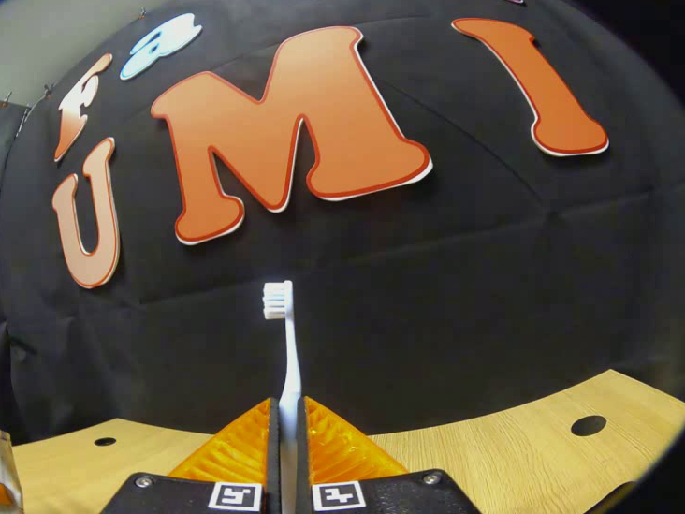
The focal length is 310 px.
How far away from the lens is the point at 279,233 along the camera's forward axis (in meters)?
0.38

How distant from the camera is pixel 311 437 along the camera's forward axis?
10.0 centimetres

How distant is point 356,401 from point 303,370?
0.09 m

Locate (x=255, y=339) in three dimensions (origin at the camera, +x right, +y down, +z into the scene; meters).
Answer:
(-0.123, 0.134, 0.400)

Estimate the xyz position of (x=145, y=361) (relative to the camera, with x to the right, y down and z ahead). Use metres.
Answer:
(-0.371, 0.230, 0.451)

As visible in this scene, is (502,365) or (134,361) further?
(134,361)

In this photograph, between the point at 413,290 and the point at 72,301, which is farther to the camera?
the point at 72,301

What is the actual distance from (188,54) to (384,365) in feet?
2.27

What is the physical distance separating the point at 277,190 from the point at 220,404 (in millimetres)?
412

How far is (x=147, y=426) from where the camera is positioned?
1.487ft

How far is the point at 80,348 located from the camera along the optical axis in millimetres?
448

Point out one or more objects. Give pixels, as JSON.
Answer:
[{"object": "toothbrush", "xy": [294, 372]}]

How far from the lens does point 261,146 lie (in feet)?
1.21

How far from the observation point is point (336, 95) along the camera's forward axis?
1.139 ft

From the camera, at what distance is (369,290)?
365 mm

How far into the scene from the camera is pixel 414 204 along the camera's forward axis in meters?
0.35

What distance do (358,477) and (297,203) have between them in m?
0.34
